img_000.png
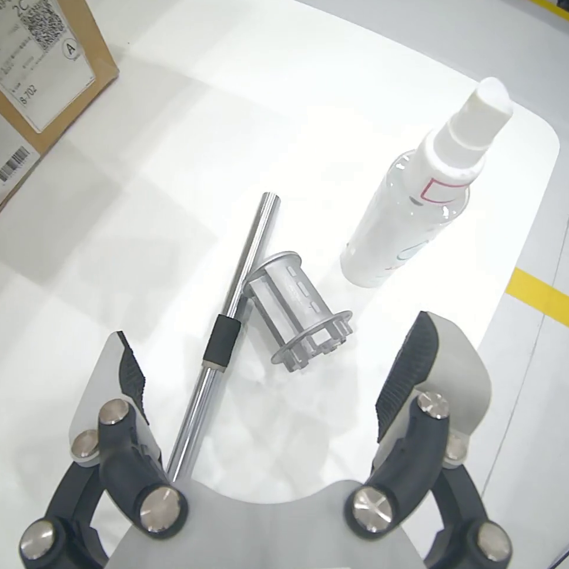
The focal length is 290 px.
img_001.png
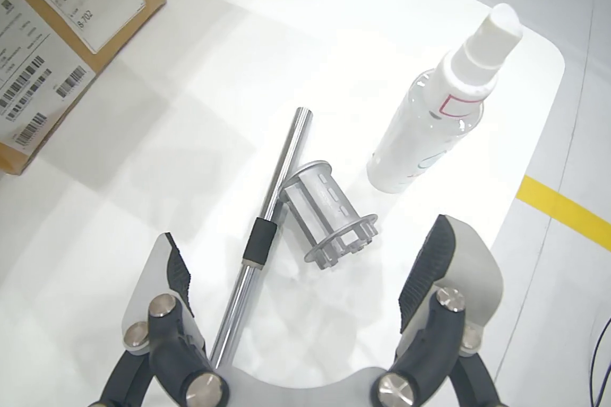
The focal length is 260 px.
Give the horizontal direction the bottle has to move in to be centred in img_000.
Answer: Left.
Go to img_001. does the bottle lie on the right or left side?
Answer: Right.
